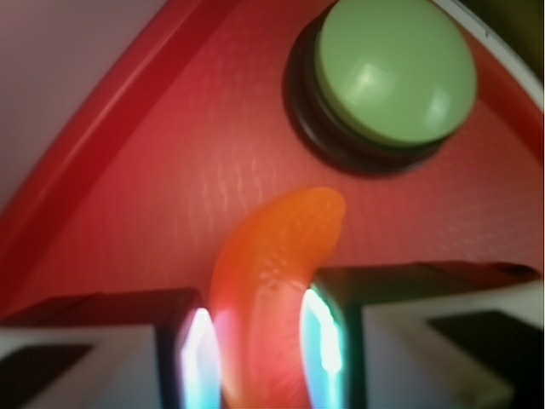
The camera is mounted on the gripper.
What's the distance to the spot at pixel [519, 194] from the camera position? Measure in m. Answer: 0.154 m
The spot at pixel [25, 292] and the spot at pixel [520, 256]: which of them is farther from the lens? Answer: The spot at pixel [520, 256]
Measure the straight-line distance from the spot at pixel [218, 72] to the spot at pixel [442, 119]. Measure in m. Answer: 0.109 m
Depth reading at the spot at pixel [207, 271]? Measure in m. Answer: 0.137 m
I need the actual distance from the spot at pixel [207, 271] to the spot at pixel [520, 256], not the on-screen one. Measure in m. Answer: 0.180 m
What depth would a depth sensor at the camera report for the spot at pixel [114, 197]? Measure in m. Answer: 0.137 m
